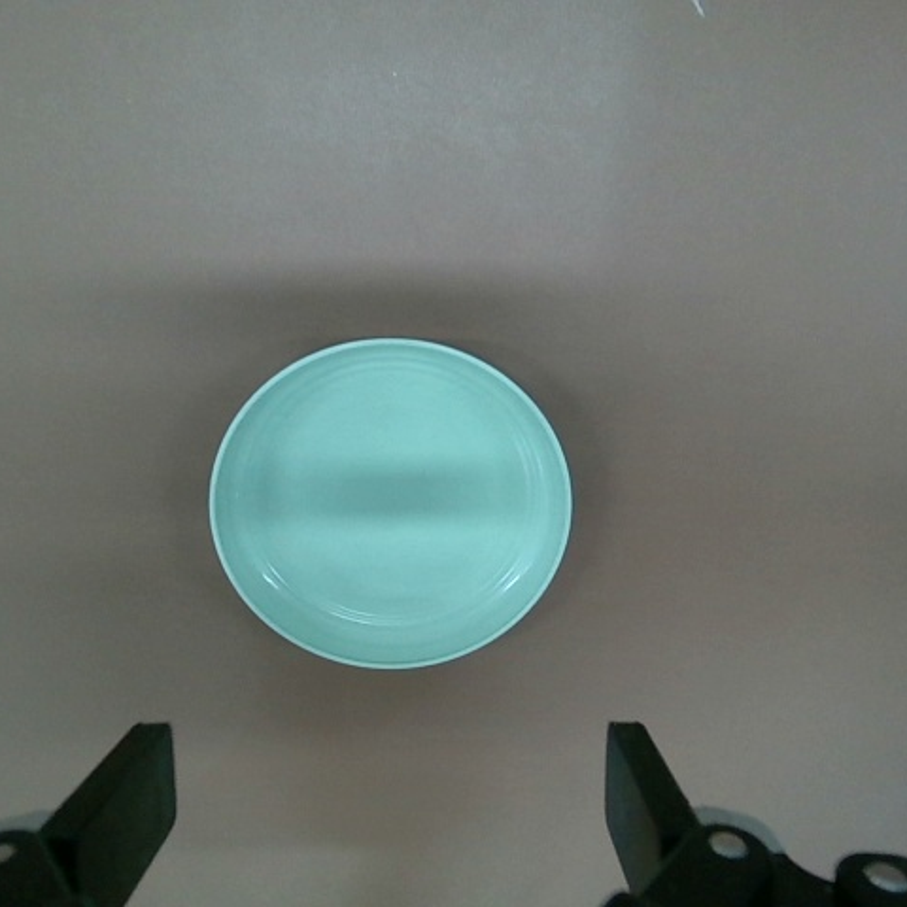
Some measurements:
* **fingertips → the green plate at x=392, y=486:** 26.0 cm.
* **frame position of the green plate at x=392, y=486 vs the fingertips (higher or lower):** Higher.
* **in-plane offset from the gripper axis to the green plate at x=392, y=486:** Left 1.7 cm / up 2.5 cm.
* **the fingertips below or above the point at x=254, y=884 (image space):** Above.
